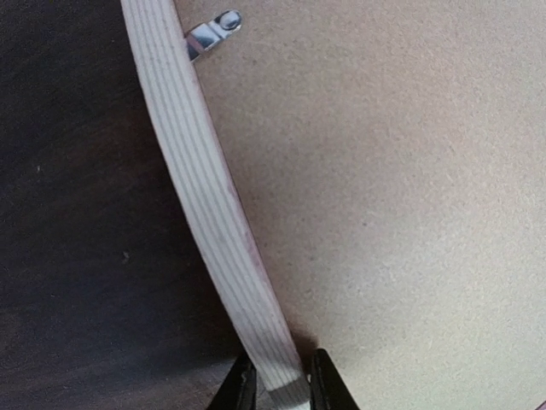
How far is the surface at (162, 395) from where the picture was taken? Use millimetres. 105
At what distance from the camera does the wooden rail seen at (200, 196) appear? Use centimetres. 8.0
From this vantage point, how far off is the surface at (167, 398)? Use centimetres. 10.6
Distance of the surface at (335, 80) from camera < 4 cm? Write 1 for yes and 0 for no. 0
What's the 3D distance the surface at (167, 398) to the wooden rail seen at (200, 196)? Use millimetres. 97
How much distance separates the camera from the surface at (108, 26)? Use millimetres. 76
